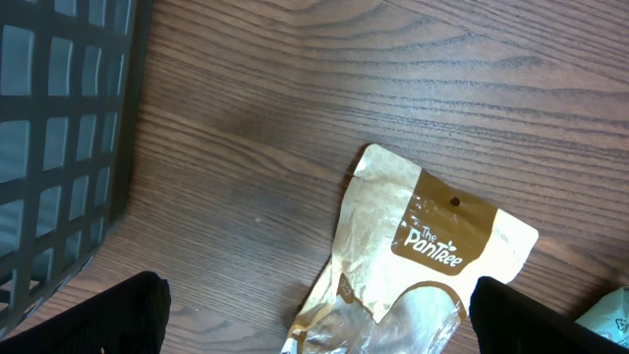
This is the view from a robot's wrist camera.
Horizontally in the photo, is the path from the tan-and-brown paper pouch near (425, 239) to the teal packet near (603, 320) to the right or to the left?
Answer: right
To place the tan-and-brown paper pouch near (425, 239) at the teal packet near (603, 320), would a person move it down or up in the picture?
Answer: down
